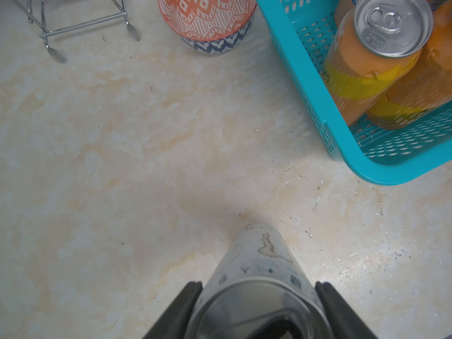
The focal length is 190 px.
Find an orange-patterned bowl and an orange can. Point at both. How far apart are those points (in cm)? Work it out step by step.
Orange-patterned bowl: at (211, 24), depth ≈ 20.0 cm
Orange can: at (384, 30), depth ≈ 13.4 cm
Difference across the image ≈ 14.7 cm
Depth difference = 20.0 - 13.4 = 6.6 cm
Total distance = sqrt(difference across the image^2 + depth difference^2) = sqrt(14.7^2 + 6.6^2) = 16.1 cm
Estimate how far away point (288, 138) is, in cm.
24.5
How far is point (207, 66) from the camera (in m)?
0.260
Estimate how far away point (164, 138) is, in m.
0.250
